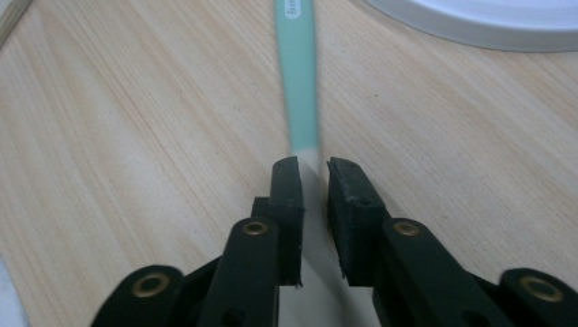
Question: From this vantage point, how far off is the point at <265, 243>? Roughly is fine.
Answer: 6 cm.

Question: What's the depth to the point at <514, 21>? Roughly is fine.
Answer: 11 cm.

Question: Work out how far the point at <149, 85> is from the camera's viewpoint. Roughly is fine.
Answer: 14 cm.

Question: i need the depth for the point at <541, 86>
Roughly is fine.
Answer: 12 cm.

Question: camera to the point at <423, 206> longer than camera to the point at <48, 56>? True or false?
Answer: False.

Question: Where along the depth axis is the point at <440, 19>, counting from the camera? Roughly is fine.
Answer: 12 cm.

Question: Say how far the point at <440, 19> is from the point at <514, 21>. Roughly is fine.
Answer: 3 cm.

